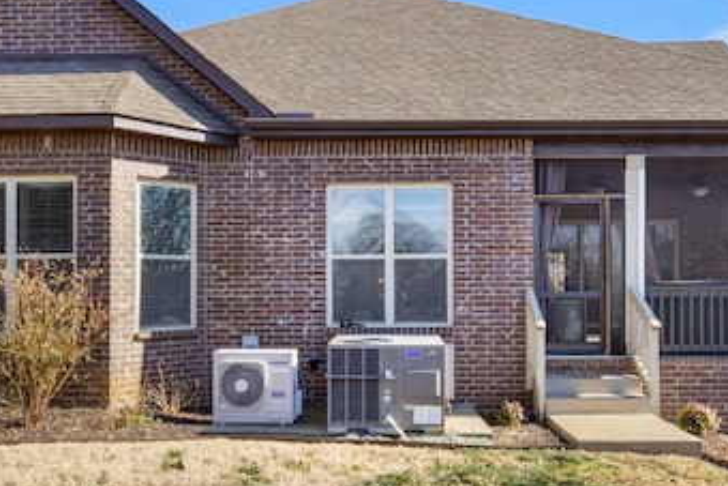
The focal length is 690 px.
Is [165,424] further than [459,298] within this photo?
No

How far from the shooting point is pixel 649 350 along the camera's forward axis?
8.32 meters

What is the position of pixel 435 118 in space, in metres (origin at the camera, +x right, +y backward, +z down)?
(0.93, -8.79, -1.57)

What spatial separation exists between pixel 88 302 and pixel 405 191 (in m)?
4.13

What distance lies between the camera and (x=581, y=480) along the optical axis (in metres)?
5.82

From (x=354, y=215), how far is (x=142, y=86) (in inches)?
125

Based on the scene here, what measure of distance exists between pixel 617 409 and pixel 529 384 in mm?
1104

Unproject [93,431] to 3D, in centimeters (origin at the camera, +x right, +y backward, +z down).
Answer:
(-277, -713, 194)

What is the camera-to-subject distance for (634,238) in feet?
29.8

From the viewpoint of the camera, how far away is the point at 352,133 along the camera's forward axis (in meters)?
8.96

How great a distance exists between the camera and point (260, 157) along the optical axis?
30.3ft

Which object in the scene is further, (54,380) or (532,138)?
(532,138)

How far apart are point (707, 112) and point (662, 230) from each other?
14.2ft

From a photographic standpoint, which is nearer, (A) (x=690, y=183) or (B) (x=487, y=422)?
(B) (x=487, y=422)

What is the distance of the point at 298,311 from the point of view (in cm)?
908

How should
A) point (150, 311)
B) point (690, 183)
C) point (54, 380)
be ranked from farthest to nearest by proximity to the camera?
point (690, 183) > point (150, 311) > point (54, 380)

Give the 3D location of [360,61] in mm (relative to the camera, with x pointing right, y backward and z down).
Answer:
(-32, -10970, -2855)

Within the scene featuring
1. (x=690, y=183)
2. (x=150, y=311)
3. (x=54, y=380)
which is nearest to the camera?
(x=54, y=380)

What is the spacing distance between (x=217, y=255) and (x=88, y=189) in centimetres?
175

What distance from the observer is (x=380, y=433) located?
23.8 feet

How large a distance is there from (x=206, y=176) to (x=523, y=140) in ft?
13.9

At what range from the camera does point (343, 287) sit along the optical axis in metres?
9.19

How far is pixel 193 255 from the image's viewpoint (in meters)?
9.11
